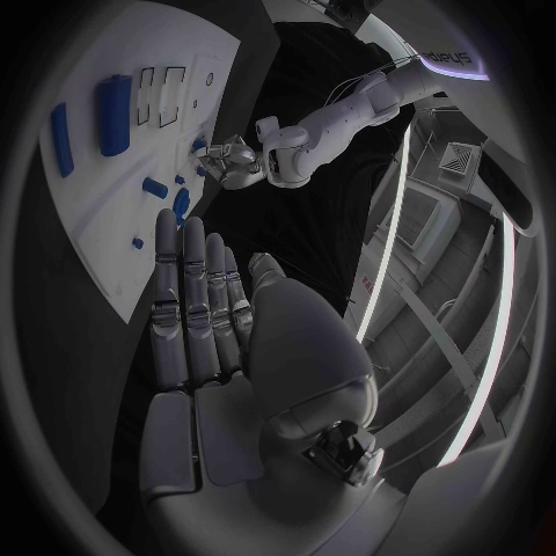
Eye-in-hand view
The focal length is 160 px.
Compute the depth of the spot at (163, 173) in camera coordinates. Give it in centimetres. 20.3 centimetres
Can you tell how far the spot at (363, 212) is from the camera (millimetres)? 1143 millimetres
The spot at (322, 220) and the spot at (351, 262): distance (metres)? 0.426 metres
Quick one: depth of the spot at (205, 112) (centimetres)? 22.5 centimetres
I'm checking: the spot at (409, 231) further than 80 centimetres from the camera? yes
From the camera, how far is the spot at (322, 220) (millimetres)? 1078 millimetres
